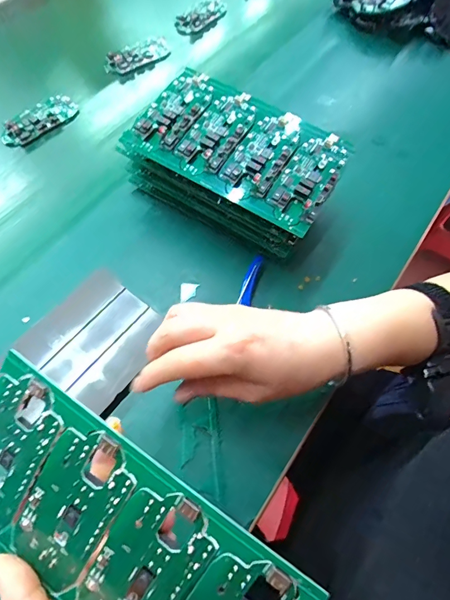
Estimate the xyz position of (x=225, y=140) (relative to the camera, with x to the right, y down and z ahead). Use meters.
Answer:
(0.000, -0.145, 0.357)

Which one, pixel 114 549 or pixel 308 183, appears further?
pixel 308 183

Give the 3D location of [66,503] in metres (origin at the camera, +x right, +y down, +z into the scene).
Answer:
(-0.083, 0.107, 0.206)

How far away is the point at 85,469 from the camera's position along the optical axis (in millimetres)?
201

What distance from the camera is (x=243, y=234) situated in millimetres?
382

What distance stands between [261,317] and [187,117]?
0.206 meters

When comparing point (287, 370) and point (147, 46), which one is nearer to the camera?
point (287, 370)

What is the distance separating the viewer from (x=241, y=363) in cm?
24.3

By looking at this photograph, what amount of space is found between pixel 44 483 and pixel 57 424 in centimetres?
3.6

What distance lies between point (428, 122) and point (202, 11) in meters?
0.574

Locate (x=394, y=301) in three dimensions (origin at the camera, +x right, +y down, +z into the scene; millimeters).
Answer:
(133, 1, 312)

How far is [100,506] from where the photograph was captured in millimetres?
198

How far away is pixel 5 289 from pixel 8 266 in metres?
0.024

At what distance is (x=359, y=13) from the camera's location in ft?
1.837

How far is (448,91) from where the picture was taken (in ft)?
2.443

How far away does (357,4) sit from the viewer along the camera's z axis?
0.558m

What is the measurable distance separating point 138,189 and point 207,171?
110 millimetres

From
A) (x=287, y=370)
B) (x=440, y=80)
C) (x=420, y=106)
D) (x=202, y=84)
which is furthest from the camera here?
(x=420, y=106)

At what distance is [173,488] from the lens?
185 millimetres

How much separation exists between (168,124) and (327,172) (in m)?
0.151

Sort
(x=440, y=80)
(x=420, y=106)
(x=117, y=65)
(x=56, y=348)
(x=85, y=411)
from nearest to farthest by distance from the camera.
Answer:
(x=85, y=411)
(x=56, y=348)
(x=117, y=65)
(x=440, y=80)
(x=420, y=106)

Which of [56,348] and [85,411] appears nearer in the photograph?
[85,411]

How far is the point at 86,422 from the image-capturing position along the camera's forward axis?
195 millimetres
